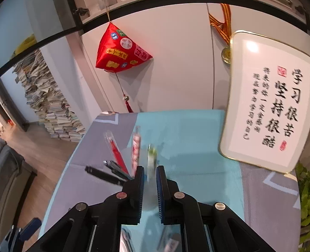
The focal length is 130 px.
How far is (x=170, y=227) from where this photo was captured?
169 mm

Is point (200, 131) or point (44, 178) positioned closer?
point (200, 131)

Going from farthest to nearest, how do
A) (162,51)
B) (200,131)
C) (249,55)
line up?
(162,51) → (200,131) → (249,55)

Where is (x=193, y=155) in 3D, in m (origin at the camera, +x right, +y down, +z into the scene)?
(0.079, 0.060, 0.261)

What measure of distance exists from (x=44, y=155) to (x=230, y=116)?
181.2 cm

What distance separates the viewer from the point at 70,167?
0.299 metres

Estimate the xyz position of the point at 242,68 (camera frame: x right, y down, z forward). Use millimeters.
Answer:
(146, -99, 173)

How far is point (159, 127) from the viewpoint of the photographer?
1.119ft

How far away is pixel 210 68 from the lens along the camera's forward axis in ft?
1.457

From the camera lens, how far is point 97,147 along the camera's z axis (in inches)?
13.15

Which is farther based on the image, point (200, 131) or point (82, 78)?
point (82, 78)

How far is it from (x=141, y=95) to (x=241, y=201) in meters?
0.562

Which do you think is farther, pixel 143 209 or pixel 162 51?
pixel 162 51

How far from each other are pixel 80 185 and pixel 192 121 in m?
0.319

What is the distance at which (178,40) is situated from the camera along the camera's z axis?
1.307 ft

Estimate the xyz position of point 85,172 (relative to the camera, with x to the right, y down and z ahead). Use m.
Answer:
(-0.169, 0.112, 0.280)

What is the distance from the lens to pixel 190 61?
17.49 inches

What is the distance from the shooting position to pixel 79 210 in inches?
2.21

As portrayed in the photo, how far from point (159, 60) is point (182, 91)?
0.527ft

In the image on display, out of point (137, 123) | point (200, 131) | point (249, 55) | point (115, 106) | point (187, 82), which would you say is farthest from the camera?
point (115, 106)

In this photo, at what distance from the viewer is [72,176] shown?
27.5 centimetres

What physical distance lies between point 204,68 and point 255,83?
31.9cm

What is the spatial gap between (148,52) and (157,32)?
0.090m
